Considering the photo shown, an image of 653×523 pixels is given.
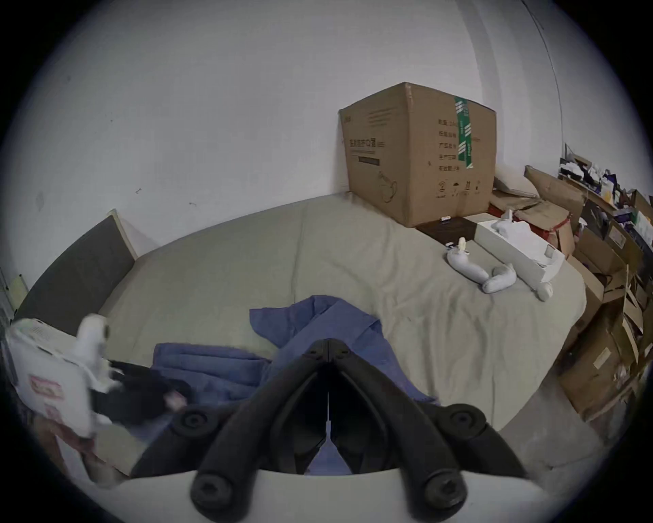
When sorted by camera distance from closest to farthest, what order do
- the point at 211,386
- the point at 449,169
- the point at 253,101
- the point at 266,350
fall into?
1. the point at 211,386
2. the point at 266,350
3. the point at 449,169
4. the point at 253,101

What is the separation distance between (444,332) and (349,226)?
49.1 cm

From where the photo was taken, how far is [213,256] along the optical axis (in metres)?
0.66

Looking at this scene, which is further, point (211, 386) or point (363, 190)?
point (363, 190)

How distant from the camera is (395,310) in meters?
0.36

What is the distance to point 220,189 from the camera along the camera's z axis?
919mm

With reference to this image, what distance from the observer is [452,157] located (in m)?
0.53

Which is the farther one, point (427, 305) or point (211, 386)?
point (427, 305)

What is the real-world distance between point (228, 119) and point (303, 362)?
1135 millimetres

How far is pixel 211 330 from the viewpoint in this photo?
0.37 metres

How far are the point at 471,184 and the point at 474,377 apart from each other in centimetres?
72.9

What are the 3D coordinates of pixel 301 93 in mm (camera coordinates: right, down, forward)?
(-131, -893, 763)

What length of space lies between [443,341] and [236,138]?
116.2 cm

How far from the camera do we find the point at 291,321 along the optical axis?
0.36 m

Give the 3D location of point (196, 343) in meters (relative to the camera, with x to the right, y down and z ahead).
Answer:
(-0.285, 0.178, 0.338)

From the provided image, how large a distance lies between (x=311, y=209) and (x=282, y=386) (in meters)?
0.89

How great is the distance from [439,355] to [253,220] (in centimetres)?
93.2

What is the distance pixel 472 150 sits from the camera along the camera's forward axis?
0.52 meters

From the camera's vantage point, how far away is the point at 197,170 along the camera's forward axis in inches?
32.31

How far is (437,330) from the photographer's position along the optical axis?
0.984 ft

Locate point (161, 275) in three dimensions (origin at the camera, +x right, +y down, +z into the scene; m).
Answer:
(-0.681, 0.058, 0.608)

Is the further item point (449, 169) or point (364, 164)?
point (364, 164)

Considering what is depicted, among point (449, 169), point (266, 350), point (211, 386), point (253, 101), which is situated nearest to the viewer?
point (211, 386)
